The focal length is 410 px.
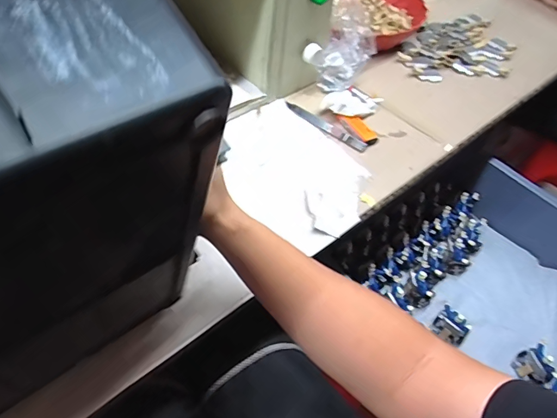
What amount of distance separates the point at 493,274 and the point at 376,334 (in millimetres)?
502

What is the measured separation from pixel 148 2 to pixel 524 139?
1149mm

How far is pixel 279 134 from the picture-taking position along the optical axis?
544 millimetres

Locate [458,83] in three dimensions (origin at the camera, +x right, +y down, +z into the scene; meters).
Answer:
(0.296, -0.208, 0.691)

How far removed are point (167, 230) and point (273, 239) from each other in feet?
0.415

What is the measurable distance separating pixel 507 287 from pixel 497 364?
13.7cm

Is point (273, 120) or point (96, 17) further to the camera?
point (273, 120)

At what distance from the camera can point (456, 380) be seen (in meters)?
0.315

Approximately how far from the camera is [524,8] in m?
0.848

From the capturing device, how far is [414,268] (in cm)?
71.8

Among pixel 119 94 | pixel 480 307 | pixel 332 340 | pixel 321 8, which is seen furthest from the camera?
pixel 480 307

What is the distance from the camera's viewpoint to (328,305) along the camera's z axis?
1.085ft

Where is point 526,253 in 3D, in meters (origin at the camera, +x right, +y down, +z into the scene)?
(0.448, 0.080, 0.764)

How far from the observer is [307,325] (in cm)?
33.3

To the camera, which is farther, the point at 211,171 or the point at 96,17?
the point at 211,171

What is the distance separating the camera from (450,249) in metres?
0.704

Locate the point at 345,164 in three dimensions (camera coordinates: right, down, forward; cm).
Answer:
(8.4, -5.7, 52.6)

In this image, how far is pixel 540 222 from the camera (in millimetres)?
734

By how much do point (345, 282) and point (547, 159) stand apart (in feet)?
3.431

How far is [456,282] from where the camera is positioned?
0.715 meters

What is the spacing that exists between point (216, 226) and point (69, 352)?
0.138 m

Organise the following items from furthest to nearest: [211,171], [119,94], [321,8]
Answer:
[321,8]
[211,171]
[119,94]
